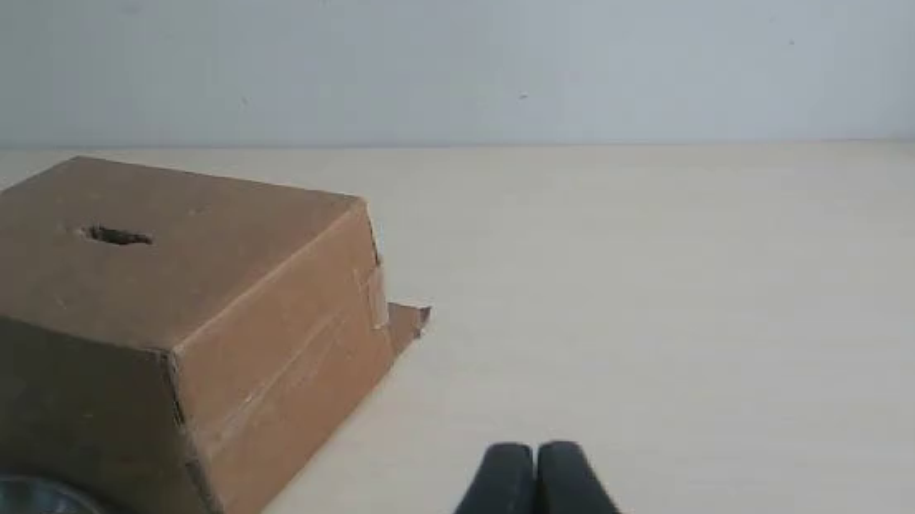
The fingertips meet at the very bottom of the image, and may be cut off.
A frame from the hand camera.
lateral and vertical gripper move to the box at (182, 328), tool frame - 13 centimetres left / 5 centimetres down.
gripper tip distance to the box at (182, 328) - 23 centimetres.
